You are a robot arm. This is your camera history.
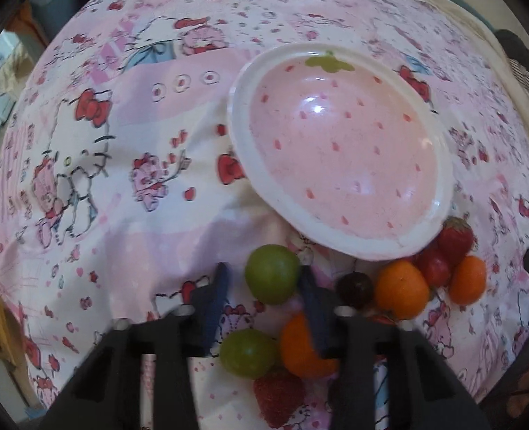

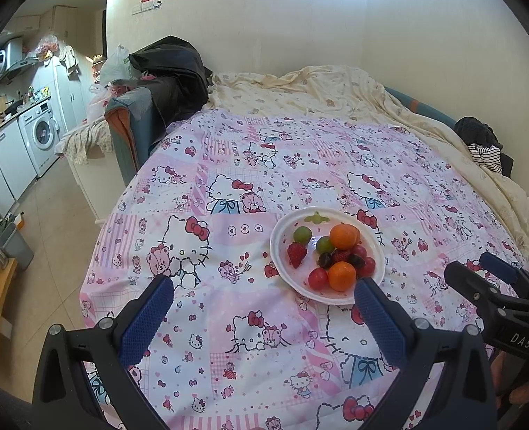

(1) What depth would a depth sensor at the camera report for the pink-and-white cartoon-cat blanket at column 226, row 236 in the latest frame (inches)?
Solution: 13.5 in
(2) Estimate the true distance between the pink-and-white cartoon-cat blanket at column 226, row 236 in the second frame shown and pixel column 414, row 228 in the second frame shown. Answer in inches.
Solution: 15.1 in
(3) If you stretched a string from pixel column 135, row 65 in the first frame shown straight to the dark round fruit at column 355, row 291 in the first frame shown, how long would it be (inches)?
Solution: 9.7 in
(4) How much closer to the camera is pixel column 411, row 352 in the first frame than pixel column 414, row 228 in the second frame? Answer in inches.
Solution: 13.1 in
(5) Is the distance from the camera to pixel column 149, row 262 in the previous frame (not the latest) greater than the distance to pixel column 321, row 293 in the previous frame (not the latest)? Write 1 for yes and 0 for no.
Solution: 1
